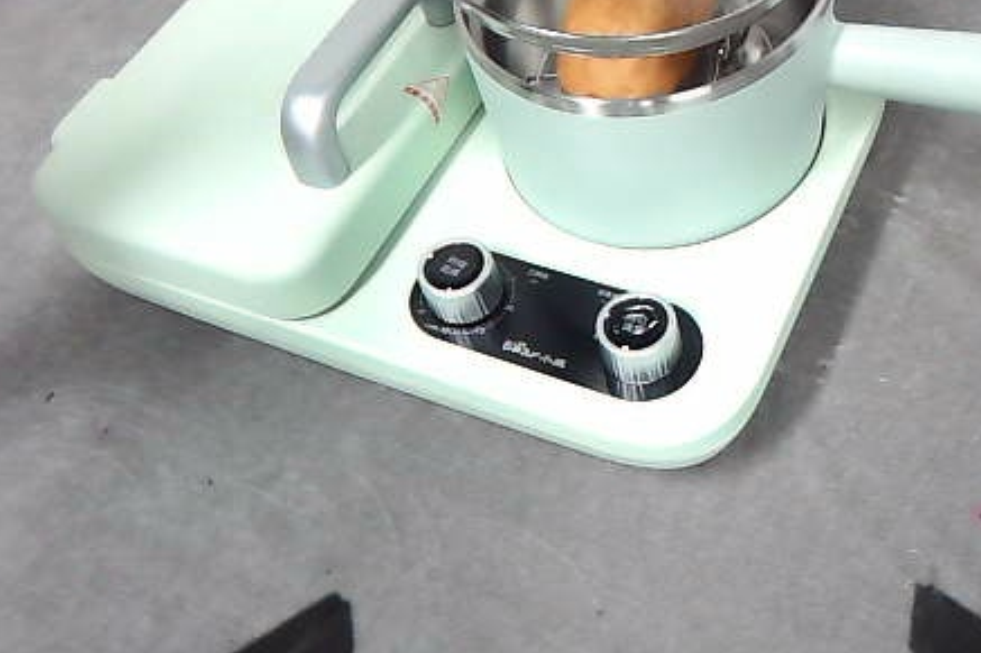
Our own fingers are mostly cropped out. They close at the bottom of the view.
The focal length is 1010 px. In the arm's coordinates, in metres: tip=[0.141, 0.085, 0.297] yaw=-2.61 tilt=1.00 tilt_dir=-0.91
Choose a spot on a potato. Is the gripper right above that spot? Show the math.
Potato: at (638, 5)
Spot straight below the gripper: below the image
Error right in the image: about -0.022 m
Error up in the image: about 0.317 m
Image right, in the arm's axes = (cos(yaw), sin(yaw)) = (cos(-2.61), sin(-2.61)) = (-0.862, -0.507)
Image up, in the arm's axes = (-sin(yaw), cos(yaw)) = (0.507, -0.862)
Move = error right * image right + error up * image up = -0.022 * (-0.862, -0.507) + 0.317 * (0.507, -0.862) = (0.180, -0.262) m
Goal = tip + move = (0.141, 0.085) + (0.180, -0.262) = (0.321, -0.177) m
Length of the move = sqrt(0.180^2 + (-0.262)^2) = 0.318 m
Lined up (within 0.02 m)? 0.318 >= 0.02, so no
